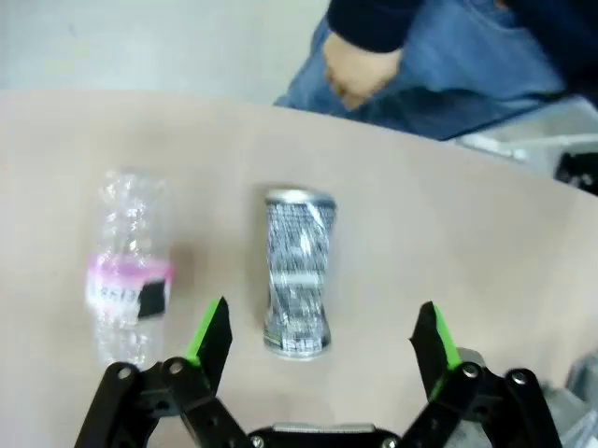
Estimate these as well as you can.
Has the surface at (303, 132) got more than 0.1 m of space between it and the camera? Reply YES or NO.
YES
checking depth order, the surface at (404, 423) or the surface at (190, 251) nearer the camera?
surface at (190, 251)
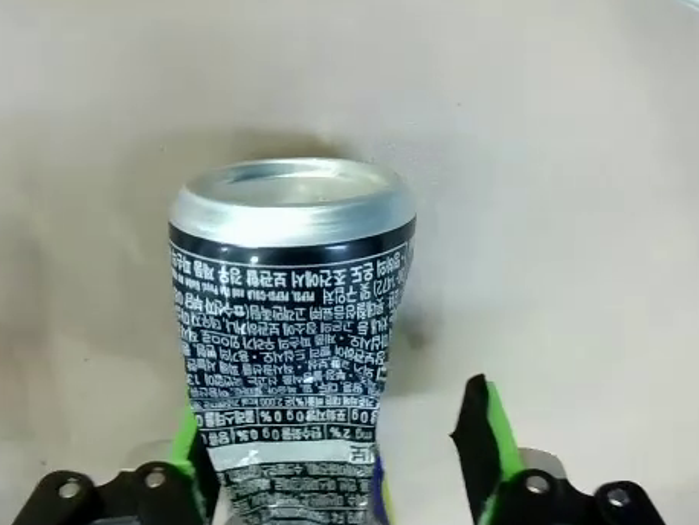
Has the surface at (402, 440) got more than 0.085 m of space between it and the camera? Reply YES or NO.
YES
checking depth order, the surface at (171, 70) or the surface at (638, 309) nearer the camera?
surface at (171, 70)
